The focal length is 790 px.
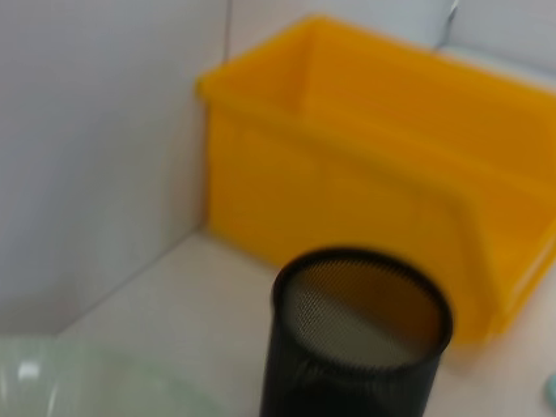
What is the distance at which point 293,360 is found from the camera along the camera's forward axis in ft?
1.156

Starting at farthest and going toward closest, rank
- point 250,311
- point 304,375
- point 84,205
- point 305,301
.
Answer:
point 250,311, point 84,205, point 305,301, point 304,375

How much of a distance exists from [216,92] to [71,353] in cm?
18.4

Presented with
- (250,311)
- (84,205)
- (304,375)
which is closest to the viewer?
(304,375)

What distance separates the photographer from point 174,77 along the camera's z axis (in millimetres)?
473

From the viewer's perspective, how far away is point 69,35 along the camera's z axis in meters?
0.386

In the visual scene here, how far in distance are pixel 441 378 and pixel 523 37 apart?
0.476 metres

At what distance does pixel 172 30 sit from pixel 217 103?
5.7 cm

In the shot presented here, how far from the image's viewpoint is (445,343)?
0.351 m

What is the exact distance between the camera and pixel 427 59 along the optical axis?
1.791ft

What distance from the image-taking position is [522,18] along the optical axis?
2.720ft

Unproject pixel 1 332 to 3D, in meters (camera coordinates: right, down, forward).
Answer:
(-0.151, 0.068, 0.430)

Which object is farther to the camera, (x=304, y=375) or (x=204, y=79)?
(x=204, y=79)

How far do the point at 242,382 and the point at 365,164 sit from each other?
0.144m

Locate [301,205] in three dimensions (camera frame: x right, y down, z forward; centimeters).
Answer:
(1.5, -0.2, 49.6)

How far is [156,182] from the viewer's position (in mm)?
501

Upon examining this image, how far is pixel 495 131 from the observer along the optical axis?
53.9cm

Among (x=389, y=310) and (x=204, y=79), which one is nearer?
(x=389, y=310)

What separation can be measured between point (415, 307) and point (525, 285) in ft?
0.414

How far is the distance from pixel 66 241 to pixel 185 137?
0.108 m

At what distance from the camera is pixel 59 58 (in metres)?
0.385

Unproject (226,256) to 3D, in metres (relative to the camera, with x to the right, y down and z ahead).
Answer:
(-0.035, 0.034, 0.550)

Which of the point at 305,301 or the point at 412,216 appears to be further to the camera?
the point at 412,216
